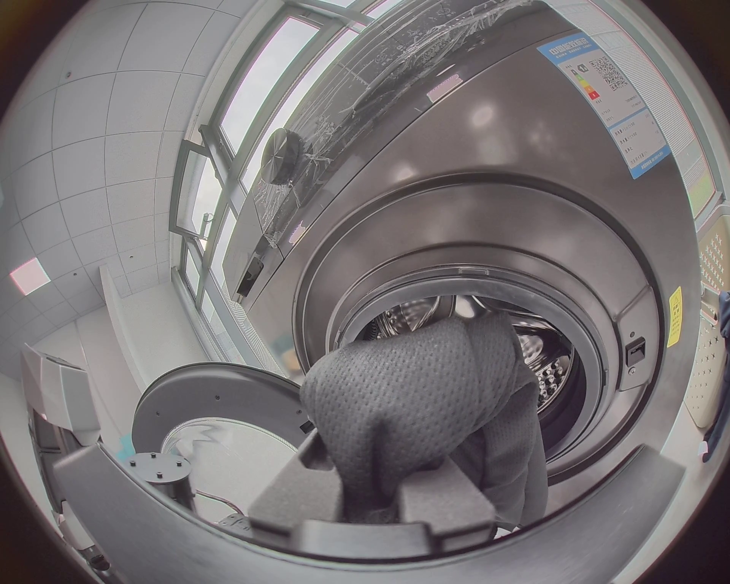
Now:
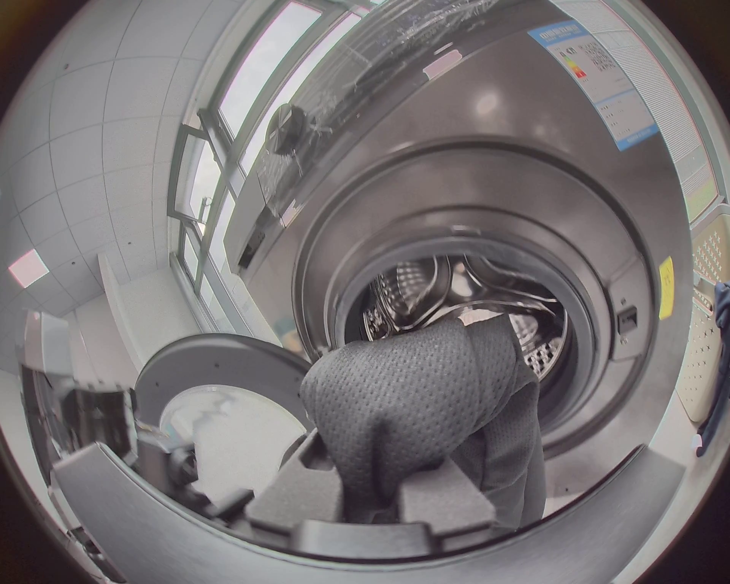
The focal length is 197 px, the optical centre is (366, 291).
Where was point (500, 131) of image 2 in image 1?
[506, 161]
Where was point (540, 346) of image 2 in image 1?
[546, 365]
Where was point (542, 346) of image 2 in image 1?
[548, 365]
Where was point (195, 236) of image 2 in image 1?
[197, 251]
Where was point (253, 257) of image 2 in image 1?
[252, 286]
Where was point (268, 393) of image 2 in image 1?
[270, 424]
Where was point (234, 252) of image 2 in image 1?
[233, 279]
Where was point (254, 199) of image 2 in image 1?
[251, 228]
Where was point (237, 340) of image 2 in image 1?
[238, 371]
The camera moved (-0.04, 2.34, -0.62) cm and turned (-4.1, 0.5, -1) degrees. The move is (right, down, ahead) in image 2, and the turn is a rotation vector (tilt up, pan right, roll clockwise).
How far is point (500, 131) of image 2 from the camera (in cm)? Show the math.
In image 1: (506, 161)
Lens distortion: too large to triangulate
Estimated depth ≈ 9.6 cm
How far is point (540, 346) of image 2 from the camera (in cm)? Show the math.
In image 1: (546, 365)
Lens distortion: too large to triangulate
Estimated depth ≈ 35.9 cm
